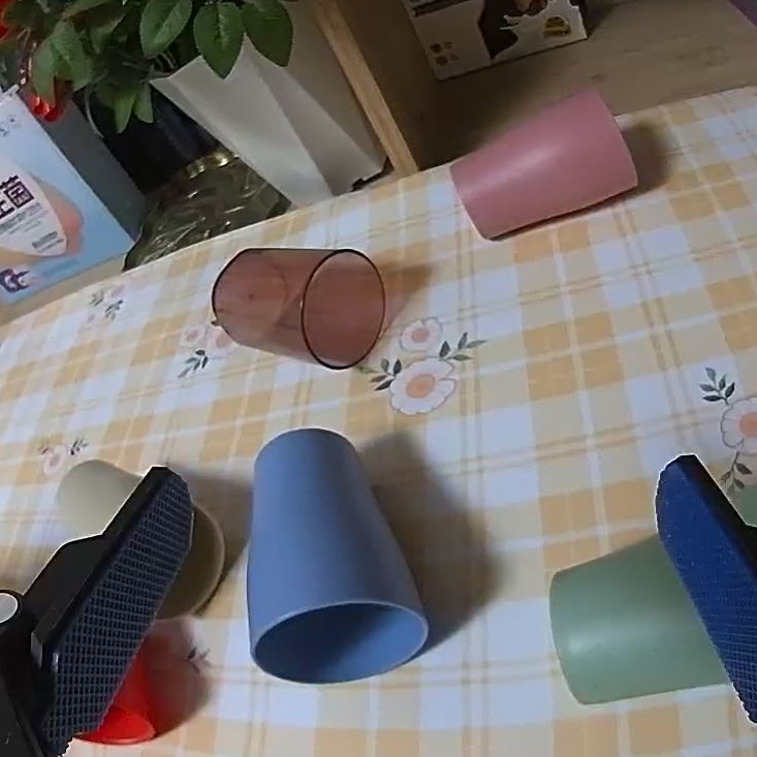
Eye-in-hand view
Q: Turn this picture through a half turn: is the green cup located at (626, 625) then on the right or left of it?
[A] left
[B] right
A: A
Q: Facing the camera, which way do I nudge the green cup located at (626, 625) so it gets nearer the blue cup located at (334, 602), my right or left?
[A] right
[B] left
A: A
Q: Which edge of the image, left or right, should be trimmed inward to remove the brown-pink cup located at (558, 163) while keeping the blue cup located at (334, 602)?
[A] left
[B] right
A: B
Q: If the brown-pink cup located at (558, 163) tows the white cup located at (93, 490) behind it, which way is the pair heading in the image, left or right?
[A] left
[B] right
A: B
Q: In a top-to-bottom list of what's in the photo, would the blue cup located at (334, 602) be placed after the brown-pink cup located at (558, 163)?
[A] no
[B] yes
A: B
